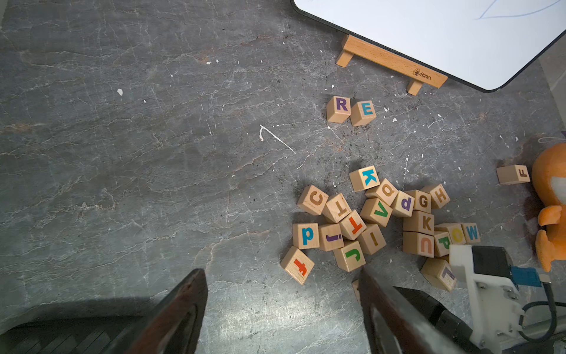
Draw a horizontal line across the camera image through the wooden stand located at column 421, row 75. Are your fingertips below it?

yes

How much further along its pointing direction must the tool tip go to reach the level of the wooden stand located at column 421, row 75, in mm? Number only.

314

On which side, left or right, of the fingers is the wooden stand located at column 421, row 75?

right

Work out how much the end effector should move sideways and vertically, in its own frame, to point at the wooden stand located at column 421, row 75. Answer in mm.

243 to the right, 69 up

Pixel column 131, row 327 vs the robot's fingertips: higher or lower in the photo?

lower

